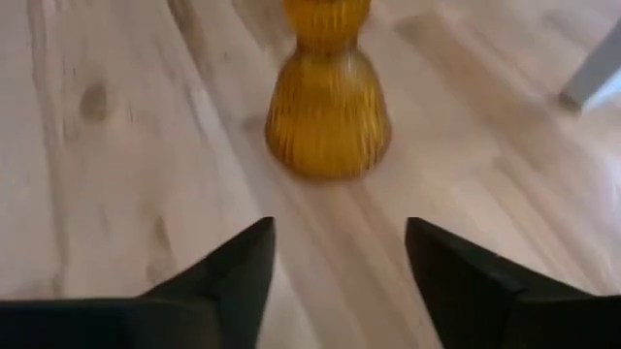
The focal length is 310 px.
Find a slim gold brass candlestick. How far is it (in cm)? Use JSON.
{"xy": [328, 125], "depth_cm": 14.7}
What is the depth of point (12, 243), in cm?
16.0
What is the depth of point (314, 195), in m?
0.17
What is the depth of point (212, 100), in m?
0.20
